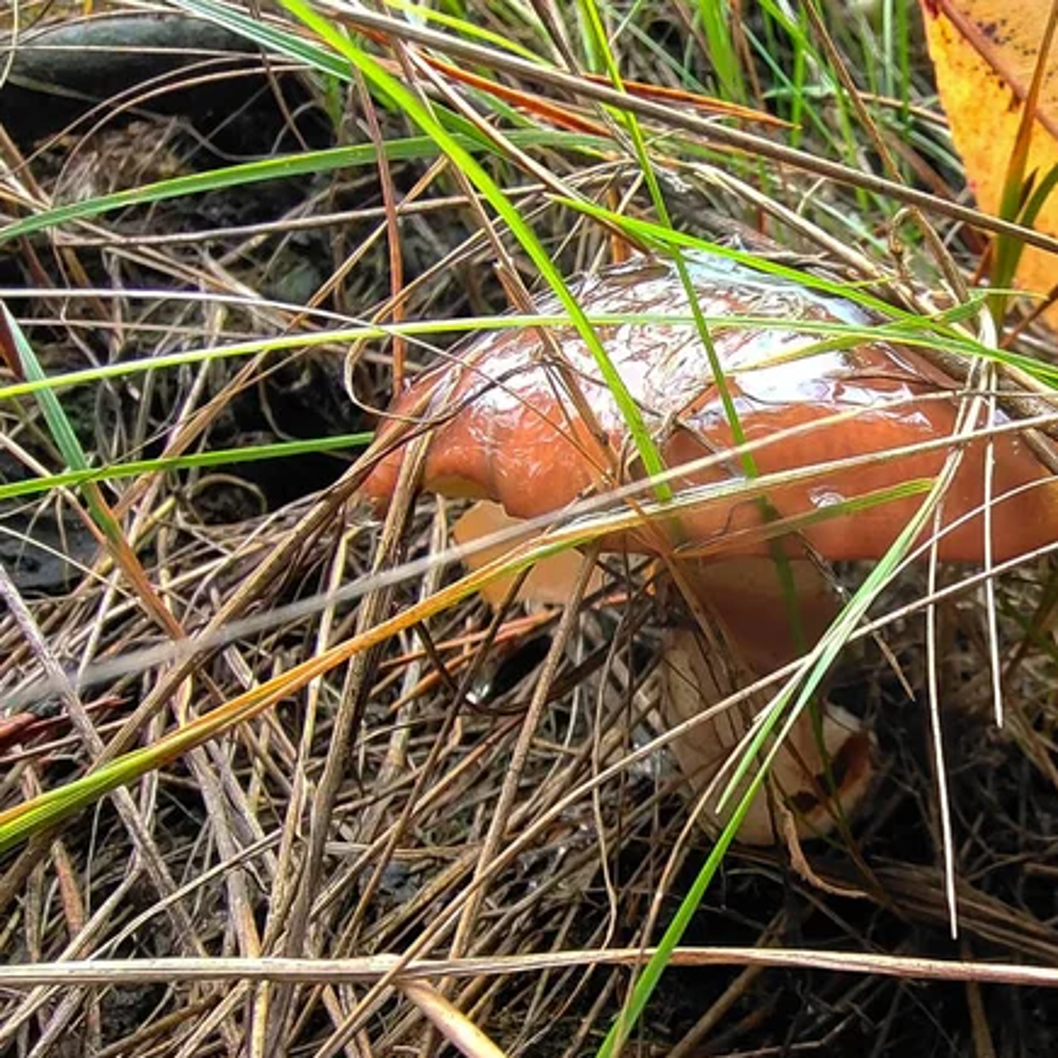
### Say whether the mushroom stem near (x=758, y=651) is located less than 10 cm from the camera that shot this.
No

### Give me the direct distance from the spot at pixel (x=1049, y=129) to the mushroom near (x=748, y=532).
7.3 cm

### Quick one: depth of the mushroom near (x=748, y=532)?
18.4 cm

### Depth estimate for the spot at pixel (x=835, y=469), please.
18.3 cm

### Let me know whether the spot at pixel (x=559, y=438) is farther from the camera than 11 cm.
Yes

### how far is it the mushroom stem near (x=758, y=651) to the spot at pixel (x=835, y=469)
5.3 cm

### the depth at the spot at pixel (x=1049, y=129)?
22.4 cm

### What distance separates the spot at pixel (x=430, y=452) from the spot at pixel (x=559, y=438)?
1.7 cm

